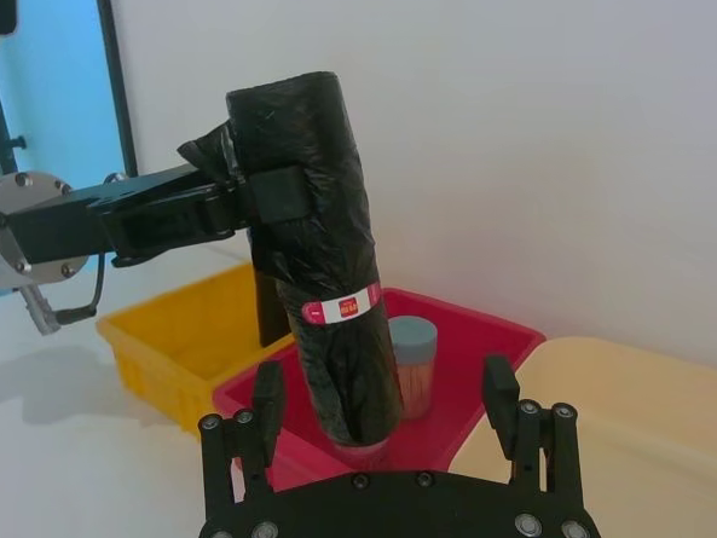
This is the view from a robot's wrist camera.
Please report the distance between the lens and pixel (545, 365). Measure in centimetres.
40.5
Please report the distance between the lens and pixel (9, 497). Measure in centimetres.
36.2
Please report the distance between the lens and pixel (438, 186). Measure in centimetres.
52.1
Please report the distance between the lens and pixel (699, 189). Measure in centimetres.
36.9
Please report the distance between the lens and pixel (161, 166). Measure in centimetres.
85.3
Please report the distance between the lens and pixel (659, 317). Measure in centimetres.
42.1
